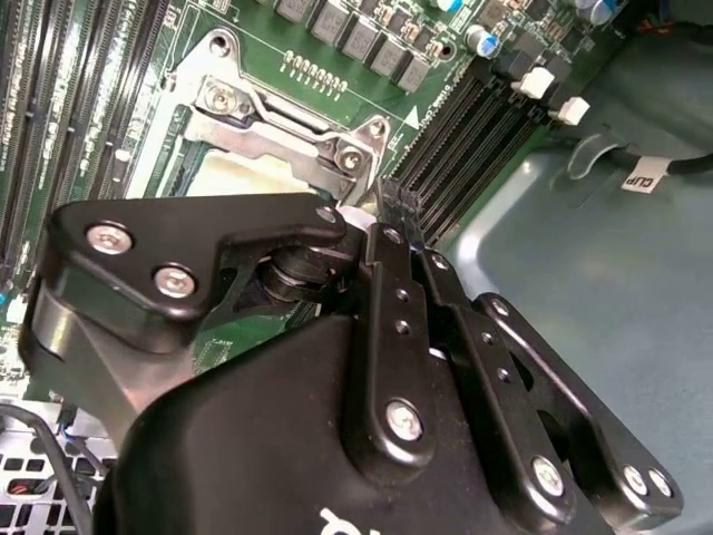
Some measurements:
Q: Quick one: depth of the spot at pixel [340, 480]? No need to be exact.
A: The depth is 6 centimeters.
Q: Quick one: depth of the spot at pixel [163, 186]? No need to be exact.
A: The depth is 15 centimeters.
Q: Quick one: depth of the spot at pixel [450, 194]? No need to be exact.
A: The depth is 18 centimeters.
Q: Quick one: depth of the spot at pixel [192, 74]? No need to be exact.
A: The depth is 13 centimeters.
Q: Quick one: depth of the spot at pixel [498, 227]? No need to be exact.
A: The depth is 19 centimeters.
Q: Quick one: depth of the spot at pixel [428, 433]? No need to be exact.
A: The depth is 7 centimeters.
